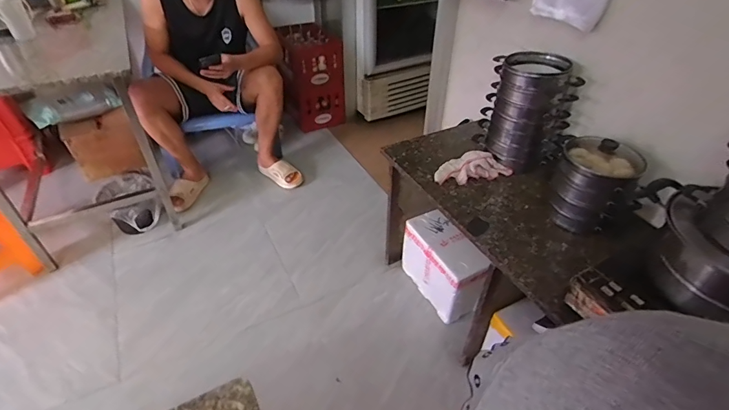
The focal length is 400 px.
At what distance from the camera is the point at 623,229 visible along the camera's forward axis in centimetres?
94.4

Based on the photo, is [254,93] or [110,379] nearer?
[110,379]

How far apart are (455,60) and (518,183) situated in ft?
1.840

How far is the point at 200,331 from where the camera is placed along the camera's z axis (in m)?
1.336

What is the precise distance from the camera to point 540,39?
3.930ft

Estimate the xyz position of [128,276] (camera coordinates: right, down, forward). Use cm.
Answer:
(-90.7, 27.5, 153.0)

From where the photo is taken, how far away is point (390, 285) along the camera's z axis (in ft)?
4.868

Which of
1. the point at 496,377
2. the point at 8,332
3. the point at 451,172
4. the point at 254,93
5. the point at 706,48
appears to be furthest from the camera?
the point at 254,93

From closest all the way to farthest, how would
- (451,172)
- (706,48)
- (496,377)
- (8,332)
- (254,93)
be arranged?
(496,377)
(706,48)
(451,172)
(8,332)
(254,93)

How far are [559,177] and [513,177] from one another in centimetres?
20.4

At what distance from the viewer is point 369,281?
4.929ft

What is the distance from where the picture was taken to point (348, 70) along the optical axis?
2.186m

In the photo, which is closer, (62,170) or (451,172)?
(451,172)

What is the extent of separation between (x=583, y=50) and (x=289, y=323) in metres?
1.266

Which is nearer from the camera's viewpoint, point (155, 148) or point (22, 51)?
point (22, 51)

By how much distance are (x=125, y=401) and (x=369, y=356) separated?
725 millimetres

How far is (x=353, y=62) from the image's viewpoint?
215.3 cm

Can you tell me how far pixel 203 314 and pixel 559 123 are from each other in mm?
1288

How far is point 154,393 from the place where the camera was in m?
1.171

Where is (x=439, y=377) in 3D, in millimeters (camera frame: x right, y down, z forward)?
(233, 537, 1238)

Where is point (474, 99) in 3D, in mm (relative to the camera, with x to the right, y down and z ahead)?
(398, -384, 1442)

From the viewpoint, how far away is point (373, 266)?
154.9 centimetres

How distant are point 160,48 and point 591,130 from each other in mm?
1646
